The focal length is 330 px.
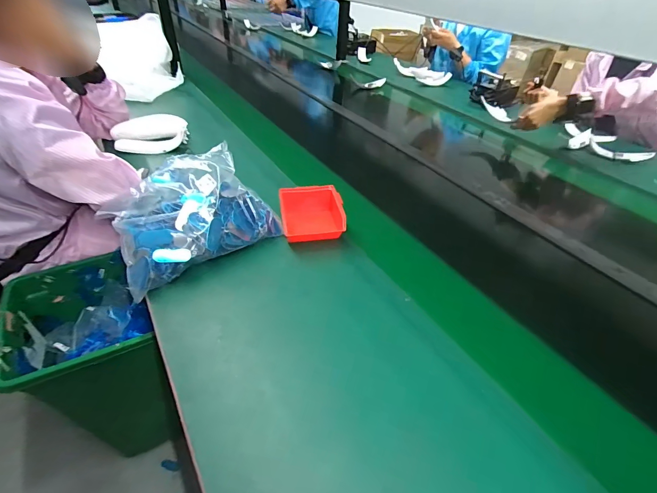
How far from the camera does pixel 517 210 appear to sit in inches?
33.30

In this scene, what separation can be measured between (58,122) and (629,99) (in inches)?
56.55

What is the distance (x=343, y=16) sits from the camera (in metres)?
1.932

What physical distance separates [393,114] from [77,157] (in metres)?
1.814

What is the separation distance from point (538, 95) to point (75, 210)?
1602 millimetres

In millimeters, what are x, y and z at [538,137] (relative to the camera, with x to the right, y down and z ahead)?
(877, -454, 1405)

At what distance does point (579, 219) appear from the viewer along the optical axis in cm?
123.1

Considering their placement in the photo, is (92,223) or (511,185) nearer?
(92,223)

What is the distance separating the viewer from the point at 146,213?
648 mm

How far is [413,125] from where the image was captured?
219.8 centimetres

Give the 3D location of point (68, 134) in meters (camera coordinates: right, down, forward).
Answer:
(-0.489, -0.210, 0.631)

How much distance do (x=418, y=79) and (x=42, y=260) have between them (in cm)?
162.5

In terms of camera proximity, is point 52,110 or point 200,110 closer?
point 52,110

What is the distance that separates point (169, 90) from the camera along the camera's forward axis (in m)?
1.383

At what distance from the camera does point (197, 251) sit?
58.9cm

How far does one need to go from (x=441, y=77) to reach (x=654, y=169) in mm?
963

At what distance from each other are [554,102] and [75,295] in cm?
150.3

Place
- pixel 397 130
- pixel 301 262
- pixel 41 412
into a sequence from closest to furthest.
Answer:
pixel 301 262 < pixel 41 412 < pixel 397 130

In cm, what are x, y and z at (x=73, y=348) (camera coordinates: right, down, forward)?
(-64.8, 25.8, 83.7)

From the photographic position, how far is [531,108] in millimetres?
1065

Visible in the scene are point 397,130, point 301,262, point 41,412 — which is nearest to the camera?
point 301,262

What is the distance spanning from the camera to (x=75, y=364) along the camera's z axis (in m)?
0.655

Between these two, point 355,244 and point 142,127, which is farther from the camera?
point 142,127
